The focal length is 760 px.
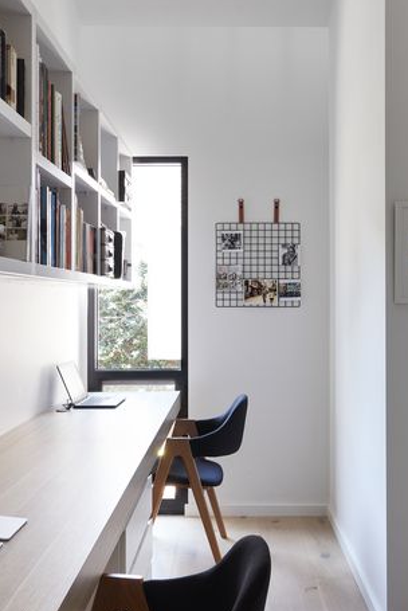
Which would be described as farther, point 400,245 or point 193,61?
point 193,61

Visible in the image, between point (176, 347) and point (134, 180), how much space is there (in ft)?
3.48

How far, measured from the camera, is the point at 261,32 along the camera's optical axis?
4.69 metres

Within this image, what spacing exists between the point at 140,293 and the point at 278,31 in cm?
183

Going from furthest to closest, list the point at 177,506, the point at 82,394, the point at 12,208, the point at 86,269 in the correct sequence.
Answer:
the point at 177,506 > the point at 82,394 > the point at 86,269 > the point at 12,208

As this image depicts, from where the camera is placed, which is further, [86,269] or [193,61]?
[193,61]

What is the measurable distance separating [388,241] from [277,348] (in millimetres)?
2038

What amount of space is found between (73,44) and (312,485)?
9.64ft

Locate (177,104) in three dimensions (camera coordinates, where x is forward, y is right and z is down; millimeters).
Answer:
(4695, -155, -1238)

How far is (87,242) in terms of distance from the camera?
3310mm

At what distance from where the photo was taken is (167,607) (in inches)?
63.9

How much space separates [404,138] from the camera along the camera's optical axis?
8.67 ft

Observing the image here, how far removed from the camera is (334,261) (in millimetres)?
4296

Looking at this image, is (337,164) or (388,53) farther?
(337,164)

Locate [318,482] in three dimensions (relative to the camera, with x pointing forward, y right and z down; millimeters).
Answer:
(4585, 698, 1069)

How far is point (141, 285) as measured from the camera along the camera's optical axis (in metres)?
4.76

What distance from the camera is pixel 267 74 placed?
467 centimetres

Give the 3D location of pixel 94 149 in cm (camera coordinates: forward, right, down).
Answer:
(345, -49, -70)

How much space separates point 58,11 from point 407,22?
2.07 meters

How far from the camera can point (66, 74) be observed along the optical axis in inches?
113

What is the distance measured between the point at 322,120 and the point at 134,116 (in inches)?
45.3

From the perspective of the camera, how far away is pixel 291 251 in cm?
460

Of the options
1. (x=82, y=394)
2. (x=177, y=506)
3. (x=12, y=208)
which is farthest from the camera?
(x=177, y=506)
